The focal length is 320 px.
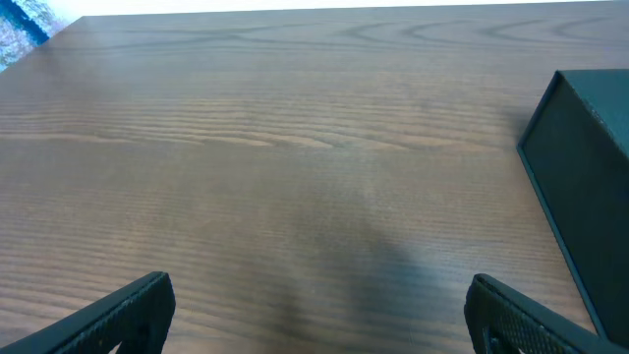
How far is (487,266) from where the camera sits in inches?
8.83

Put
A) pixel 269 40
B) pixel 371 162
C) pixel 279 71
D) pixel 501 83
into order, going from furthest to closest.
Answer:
1. pixel 269 40
2. pixel 279 71
3. pixel 501 83
4. pixel 371 162

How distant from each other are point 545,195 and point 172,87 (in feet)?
1.39

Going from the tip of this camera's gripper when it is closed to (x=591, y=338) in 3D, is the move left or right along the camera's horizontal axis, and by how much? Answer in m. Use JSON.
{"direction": "right", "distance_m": 0.052}

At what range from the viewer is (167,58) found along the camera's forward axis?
467mm

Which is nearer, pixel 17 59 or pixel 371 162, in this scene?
pixel 371 162

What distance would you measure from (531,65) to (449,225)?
27.6 cm

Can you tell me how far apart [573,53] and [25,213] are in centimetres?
62.9

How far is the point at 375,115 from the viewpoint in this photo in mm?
345

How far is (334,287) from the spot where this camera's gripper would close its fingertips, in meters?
0.14

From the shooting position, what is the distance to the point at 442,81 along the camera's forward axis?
37.9cm

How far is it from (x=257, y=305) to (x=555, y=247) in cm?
21.9

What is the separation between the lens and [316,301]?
0.712ft

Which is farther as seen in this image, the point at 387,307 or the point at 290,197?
the point at 290,197

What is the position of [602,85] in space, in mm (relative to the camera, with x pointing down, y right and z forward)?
(-65, 200, 221)

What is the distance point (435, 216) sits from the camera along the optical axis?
255mm

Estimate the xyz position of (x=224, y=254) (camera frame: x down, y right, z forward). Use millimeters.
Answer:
(59, -72, 245)

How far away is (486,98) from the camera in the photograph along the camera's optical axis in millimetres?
351

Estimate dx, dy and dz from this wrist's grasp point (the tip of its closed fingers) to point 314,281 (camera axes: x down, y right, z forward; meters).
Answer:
(0.040, -0.002, 0.131)

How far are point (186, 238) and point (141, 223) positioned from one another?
0.154 ft

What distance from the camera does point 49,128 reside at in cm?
37.0

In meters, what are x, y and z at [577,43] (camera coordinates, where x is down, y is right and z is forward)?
(-0.176, 0.342, 0.415)

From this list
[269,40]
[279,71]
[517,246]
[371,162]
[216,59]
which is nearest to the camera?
[517,246]

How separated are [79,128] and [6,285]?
0.19 m

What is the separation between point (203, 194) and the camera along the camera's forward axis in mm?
287

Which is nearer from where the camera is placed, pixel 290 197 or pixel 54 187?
pixel 290 197

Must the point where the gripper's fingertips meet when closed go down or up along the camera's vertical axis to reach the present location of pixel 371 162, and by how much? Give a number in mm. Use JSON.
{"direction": "up", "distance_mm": 47}
